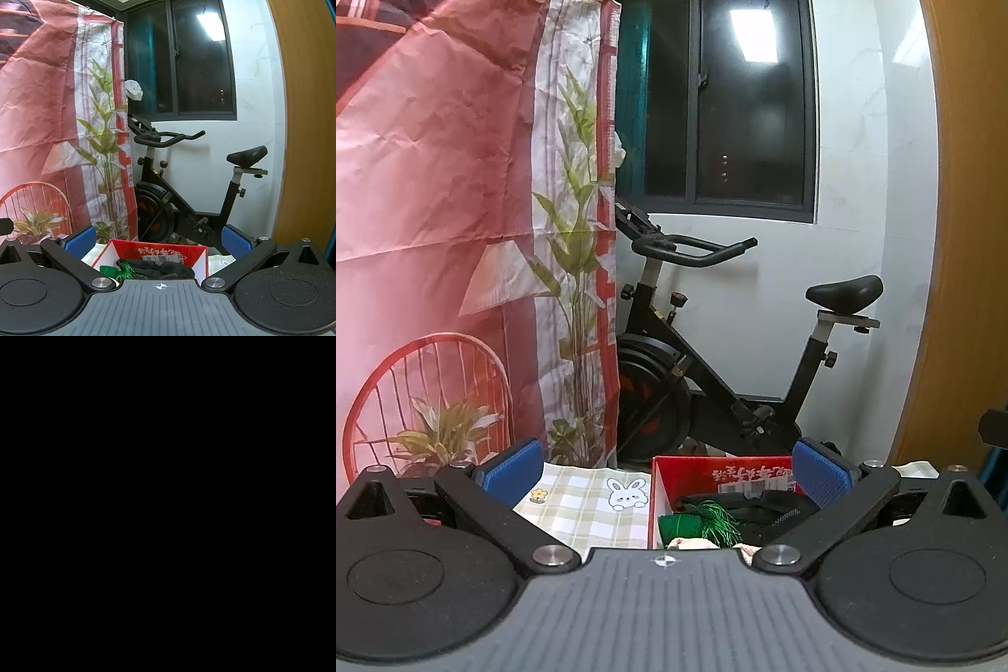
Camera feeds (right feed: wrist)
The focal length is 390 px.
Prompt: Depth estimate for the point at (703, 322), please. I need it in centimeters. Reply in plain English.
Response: Depth: 153.5 cm.

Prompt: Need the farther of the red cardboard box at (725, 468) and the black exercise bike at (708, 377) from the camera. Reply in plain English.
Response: The black exercise bike.

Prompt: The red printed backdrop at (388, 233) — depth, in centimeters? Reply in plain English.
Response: I'd say 42.8 cm.

